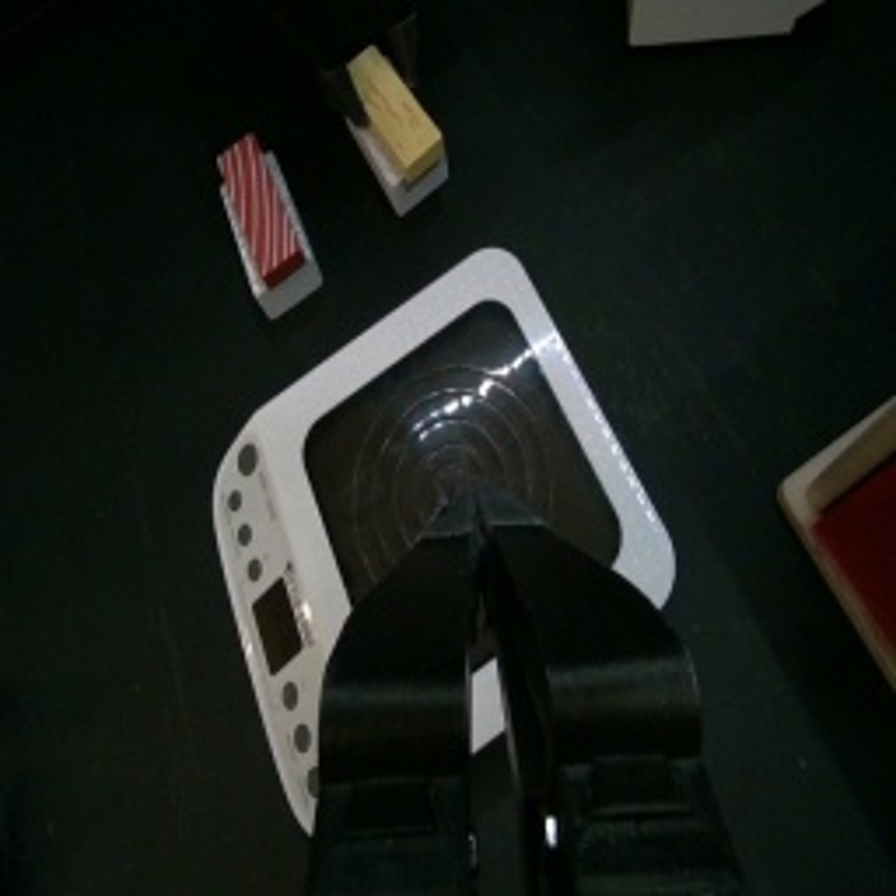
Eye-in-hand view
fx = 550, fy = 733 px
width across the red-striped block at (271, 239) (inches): 1
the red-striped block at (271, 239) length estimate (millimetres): 82
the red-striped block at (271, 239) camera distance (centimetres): 32
